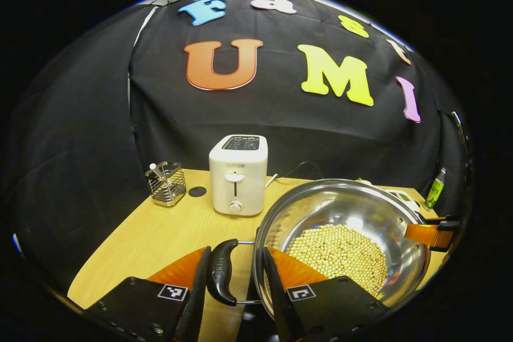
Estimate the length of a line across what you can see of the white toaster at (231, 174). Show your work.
Actual size ≈ 11.3 cm
Endpoints: (210, 173), (266, 176)
Size in the image = sqrt((266 - 210)^2 + (176 - 173)^2) = 56 px
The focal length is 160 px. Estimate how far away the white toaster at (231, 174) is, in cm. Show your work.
Depth = focal length * actual size / size in the image = 160 * 11.3 / 56 = 32.3 cm
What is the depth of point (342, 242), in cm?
19.5
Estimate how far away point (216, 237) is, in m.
0.297
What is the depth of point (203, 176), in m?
0.549
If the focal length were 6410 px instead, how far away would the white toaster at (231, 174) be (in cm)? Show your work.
Depth = focal length * actual size / size in the image = 6410 * 11.3 / 56 = 1293.4 cm
